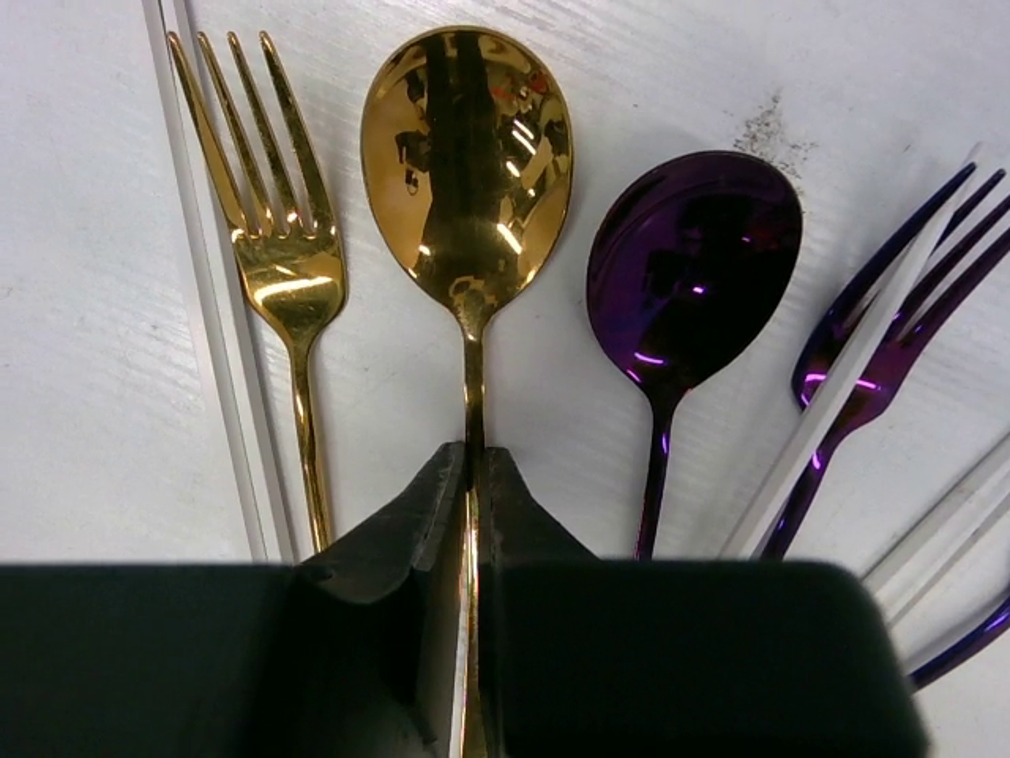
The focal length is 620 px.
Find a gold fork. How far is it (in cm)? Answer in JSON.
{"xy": [289, 256], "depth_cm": 13.0}
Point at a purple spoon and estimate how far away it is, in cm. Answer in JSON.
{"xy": [696, 248], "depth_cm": 10.9}
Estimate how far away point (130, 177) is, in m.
0.129
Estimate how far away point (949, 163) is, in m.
0.118
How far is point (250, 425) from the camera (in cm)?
14.9
